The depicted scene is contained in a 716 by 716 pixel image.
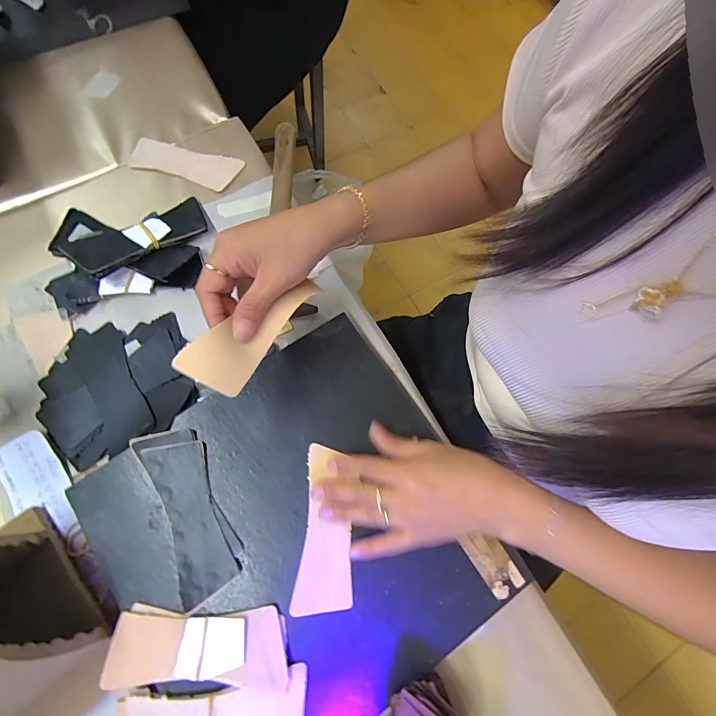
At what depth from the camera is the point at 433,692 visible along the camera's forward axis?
0.976 ft

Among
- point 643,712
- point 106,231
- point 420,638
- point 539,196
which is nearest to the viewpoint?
point 539,196

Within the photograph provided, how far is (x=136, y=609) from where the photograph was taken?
1.032 feet

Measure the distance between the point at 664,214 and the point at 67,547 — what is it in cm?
48.9

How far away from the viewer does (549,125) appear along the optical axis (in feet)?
0.74

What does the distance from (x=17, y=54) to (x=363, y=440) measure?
663 mm

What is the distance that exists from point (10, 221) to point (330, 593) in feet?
1.74

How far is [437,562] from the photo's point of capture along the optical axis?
34.1 centimetres

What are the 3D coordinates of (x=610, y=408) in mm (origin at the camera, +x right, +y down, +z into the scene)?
(141, 28, 215)

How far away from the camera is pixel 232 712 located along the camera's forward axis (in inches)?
11.59

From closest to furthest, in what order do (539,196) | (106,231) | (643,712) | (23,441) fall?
(539,196), (23,441), (106,231), (643,712)

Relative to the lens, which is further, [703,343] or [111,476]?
[111,476]

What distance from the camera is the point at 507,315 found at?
25.6cm

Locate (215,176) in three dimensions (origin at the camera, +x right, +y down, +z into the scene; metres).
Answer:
(-0.172, -0.219, 0.464)

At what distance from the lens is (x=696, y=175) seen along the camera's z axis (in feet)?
0.52

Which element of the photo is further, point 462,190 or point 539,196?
point 462,190

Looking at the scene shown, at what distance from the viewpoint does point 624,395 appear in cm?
20.7

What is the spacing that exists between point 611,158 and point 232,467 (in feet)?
1.15

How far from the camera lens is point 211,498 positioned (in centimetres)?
34.4

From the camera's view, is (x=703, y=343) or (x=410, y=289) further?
(x=410, y=289)

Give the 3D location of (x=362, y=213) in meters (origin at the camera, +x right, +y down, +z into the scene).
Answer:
(0.004, -0.117, 0.312)

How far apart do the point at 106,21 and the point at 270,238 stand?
51.8 cm

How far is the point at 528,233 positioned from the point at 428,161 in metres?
0.18
